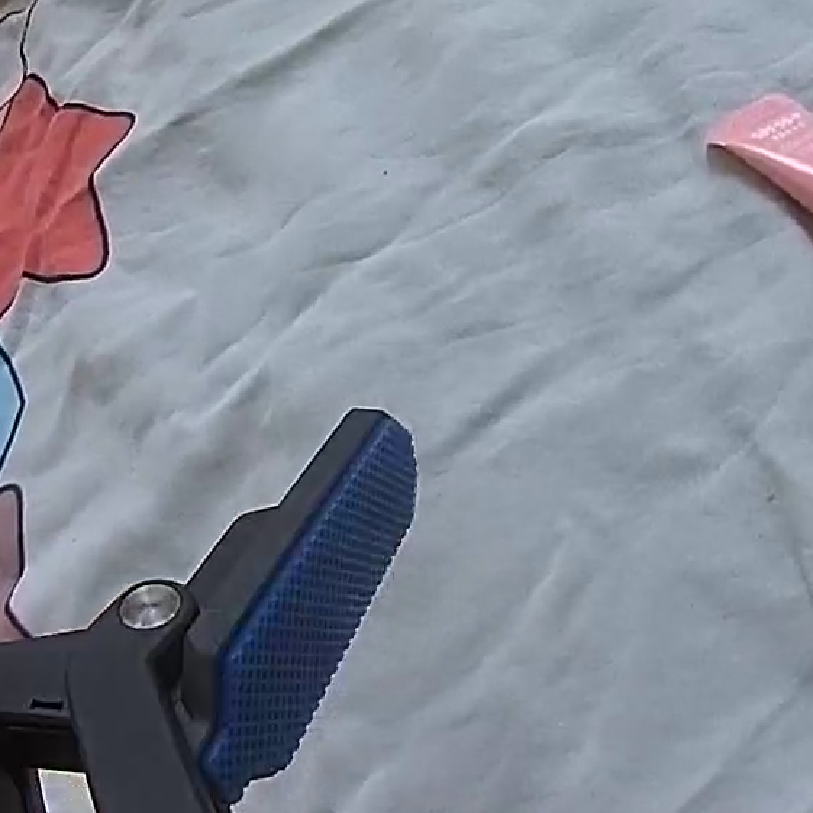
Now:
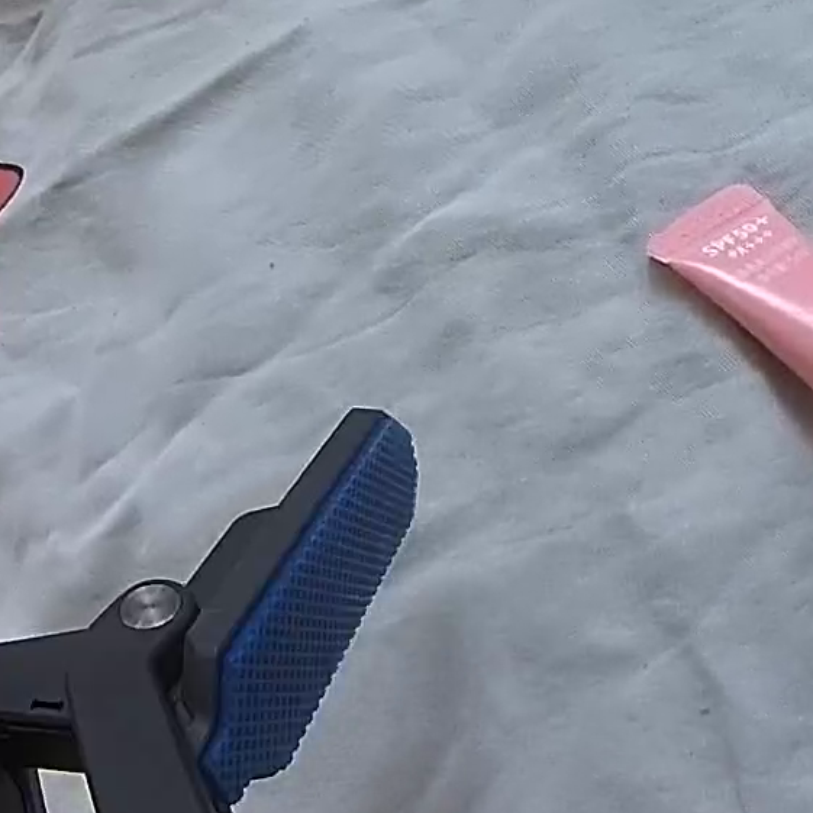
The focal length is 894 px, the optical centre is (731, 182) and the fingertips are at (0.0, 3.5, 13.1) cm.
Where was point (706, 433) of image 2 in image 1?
[761, 276]
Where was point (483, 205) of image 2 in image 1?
[567, 114]
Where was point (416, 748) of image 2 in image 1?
[521, 558]
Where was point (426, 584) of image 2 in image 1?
[529, 415]
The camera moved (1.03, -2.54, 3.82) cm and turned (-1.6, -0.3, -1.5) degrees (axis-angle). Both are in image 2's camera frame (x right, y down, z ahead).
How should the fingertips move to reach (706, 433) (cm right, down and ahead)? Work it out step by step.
Same point in image 1: (761, 276)
Lens distortion: small
With the camera's turn undone = (761, 276) rotated by (1.6, 0.3, 1.5) degrees = (763, 252)
Shift in y = 252 − 433 = -181 px
Pixels from centre = 252 − 182 = 70 px
Depth = (focal length × move down − pixels from centre × move ahead) ÷ shift = (894 × (-2.54) − 70 × 3.82) ÷ (-181) = (-2270.76 − 267.4) ÷ (-181) = -2538.16 ÷ (-181) = 14.0 cm
Right of the camera = (x − centre x) × depth ÷ focal length = (706 − 731) × 14.0 ÷ 894 = -0.4 cm
Down from the camera = (y − centre y) × depth ÷ focal length = (433 − 182) × 14.0 ÷ 894 = 3.9 cm
Offset = (right, down, depth) − fingertips = (-0.4, 3.9, 14.0) − (0.0, 3.5, 13.1) = (-0.4, 0.4, 0.9) cm
Between the fingers? maybe
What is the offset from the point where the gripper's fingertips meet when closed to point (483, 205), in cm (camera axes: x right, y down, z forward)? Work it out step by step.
Same point in image 1: (567, 114)
Lens distortion: small
With the camera's turn undone = (567, 114) rotated by (1.6, 0.3, 1.5) degrees = (574, 85)
Shift in y = 85 − 205 = -120 px
Pixels from centre = 85 − 182 = -97 px
Depth = (focal length × move down − pixels from centre × move ahead) ÷ shift = (894 × (-2.54) − (-97) × 3.82) ÷ (-120) = (-2270.76 − (-370.54)) ÷ (-120) = -1900.22 ÷ (-120) = 15.8 cm
Right of the camera = (x − centre x) × depth ÷ focal length = (483 − 731) × 15.8 ÷ 894 = -4.4 cm
Down from the camera = (y − centre y) × depth ÷ focal length = (205 − 182) × 15.8 ÷ 894 = 0.4 cm
Offset = (right, down, depth) − fingertips = (-4.4, 0.4, 15.8) − (0.0, 3.5, 13.1) = (-4.4, -3.1, 2.7) cm
Between the fingers? no
